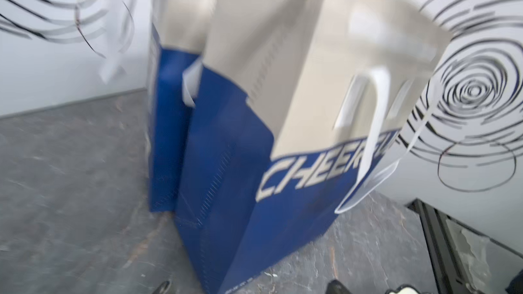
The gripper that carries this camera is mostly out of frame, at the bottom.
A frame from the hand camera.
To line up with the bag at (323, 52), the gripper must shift right.
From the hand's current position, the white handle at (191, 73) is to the left.
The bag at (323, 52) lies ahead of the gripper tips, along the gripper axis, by 5.1 cm.
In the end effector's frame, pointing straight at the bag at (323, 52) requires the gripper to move up.
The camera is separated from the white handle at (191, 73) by 18.4 cm.
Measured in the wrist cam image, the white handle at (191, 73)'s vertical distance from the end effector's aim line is 7.1 cm up.
